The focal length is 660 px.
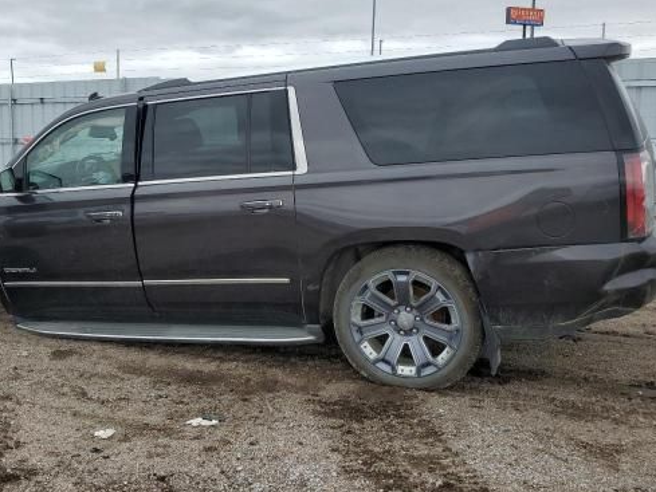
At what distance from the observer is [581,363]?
176 inches

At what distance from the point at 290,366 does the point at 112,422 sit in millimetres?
1258

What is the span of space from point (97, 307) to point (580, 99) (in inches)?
132

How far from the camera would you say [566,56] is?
3523 millimetres

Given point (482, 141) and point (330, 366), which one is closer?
point (482, 141)

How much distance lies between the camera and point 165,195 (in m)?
4.20

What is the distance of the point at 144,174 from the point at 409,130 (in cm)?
178

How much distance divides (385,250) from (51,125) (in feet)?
8.44

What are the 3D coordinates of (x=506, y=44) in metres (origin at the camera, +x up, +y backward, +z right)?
(1.12, -3.67, 0.99)

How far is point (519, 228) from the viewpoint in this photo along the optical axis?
356cm

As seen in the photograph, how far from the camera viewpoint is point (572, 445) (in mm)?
3294

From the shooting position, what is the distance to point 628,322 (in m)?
5.46

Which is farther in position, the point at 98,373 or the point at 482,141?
the point at 98,373

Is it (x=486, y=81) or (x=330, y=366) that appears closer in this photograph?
(x=486, y=81)

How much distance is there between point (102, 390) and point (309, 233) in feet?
5.26

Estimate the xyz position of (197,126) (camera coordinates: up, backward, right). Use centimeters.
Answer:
(78, -424, -85)

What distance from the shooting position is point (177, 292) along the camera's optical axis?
4293mm

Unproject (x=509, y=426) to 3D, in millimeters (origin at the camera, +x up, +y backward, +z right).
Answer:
(-942, -3507, 940)

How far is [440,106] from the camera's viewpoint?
3.71 meters

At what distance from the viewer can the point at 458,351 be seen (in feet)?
12.5

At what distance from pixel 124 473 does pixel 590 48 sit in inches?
124
